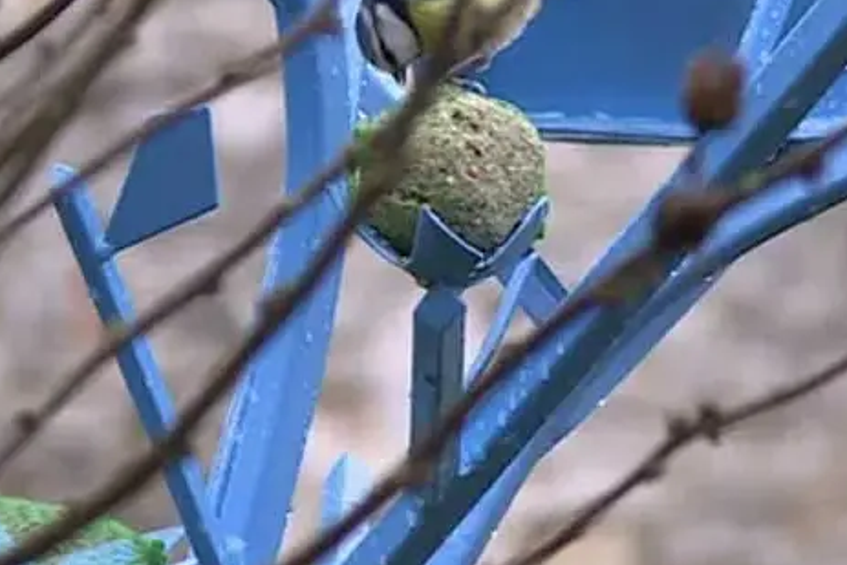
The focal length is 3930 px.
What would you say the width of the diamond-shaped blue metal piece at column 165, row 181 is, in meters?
The diamond-shaped blue metal piece at column 165, row 181 measures 0.036 m across.

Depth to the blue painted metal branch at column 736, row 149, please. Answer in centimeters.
The distance from the camera to the blue painted metal branch at column 736, row 149 is 132.1 cm.

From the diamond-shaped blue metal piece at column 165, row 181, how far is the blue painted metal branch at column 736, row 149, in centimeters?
From the diamond-shaped blue metal piece at column 165, row 181 to the blue painted metal branch at column 736, row 149 it is 26.6 cm.

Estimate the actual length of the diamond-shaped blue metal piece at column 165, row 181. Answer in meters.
Along its longest axis, the diamond-shaped blue metal piece at column 165, row 181 measures 0.062 m.

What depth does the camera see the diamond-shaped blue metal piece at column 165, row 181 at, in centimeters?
From the lens, the diamond-shaped blue metal piece at column 165, row 181 is about 149.6 cm away.

